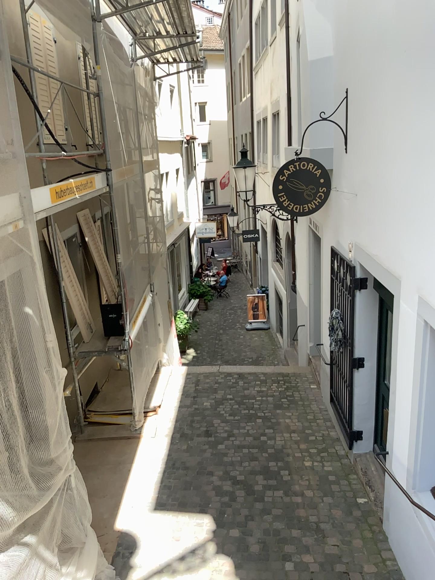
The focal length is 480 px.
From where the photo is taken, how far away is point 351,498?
4672mm

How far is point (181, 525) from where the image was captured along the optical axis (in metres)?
4.33

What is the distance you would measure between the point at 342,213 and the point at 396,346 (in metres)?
1.86

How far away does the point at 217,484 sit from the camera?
497 cm

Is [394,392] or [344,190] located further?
[344,190]

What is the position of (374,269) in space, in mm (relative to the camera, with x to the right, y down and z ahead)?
(1351, -162, 4207)

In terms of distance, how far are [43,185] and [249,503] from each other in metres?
3.40

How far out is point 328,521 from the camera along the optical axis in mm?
4328

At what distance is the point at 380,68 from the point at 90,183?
254 centimetres

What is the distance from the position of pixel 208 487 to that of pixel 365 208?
3136 mm

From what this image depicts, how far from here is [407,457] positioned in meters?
3.38

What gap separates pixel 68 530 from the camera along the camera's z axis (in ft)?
11.3

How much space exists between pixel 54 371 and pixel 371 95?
3097mm

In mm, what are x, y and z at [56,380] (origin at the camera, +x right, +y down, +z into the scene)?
(-1025, 585, 3068)

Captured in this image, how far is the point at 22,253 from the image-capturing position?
109 inches

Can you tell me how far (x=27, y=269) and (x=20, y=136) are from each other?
77cm

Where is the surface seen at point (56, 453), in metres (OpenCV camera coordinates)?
(-1.05, 1.07, 3.13)

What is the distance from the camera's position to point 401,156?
3.19m

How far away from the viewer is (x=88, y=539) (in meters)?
3.64
